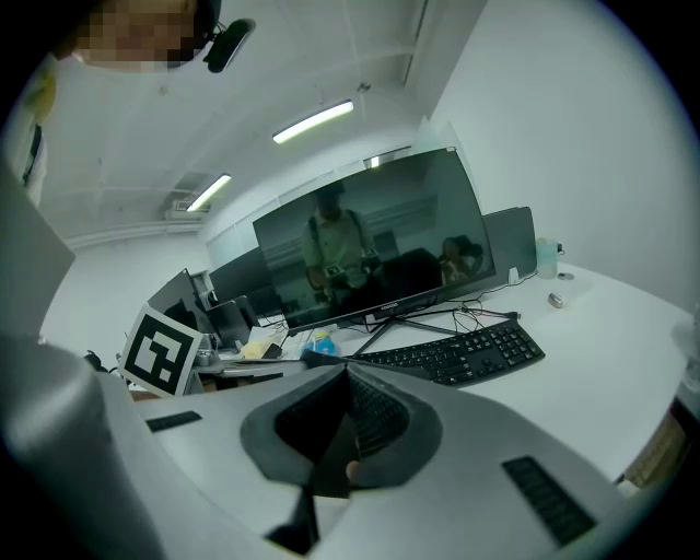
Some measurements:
What distance is the spot at pixel <247, 166> from the camera at? Measure in centimeters. Round it. Tell me briefly. Answer: Its depth is about 252 cm.
Which is the far one, the spot at pixel <286, 353> or the spot at pixel <315, 291>? Tell me briefly. Answer: The spot at pixel <286, 353> is more distant.
Work out how far the spot at pixel <286, 353> is from the spot at pixel <342, 152>. Measure in centimeters. Round it. Tell me briefly. Answer: Best guess: 303 cm.
